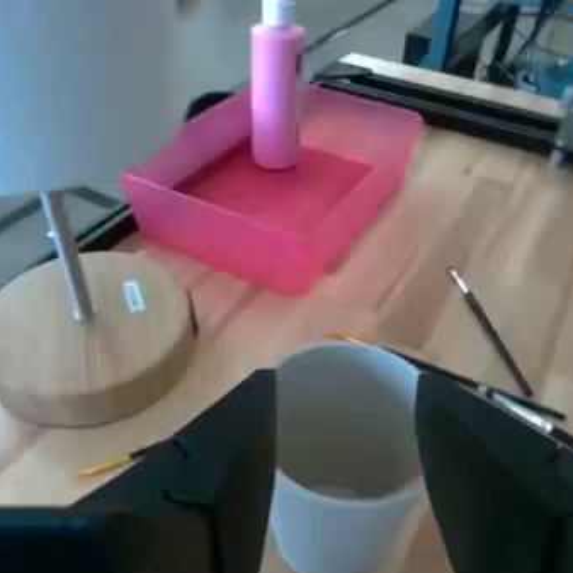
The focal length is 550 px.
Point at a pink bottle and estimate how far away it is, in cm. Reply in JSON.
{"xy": [279, 36], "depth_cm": 50.0}
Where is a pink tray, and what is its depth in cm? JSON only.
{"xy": [221, 221], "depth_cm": 42.2}
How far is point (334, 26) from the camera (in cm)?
373.8
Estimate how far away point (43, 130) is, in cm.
21.4
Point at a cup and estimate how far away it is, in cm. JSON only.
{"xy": [335, 534], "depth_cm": 22.3}
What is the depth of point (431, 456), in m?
0.10
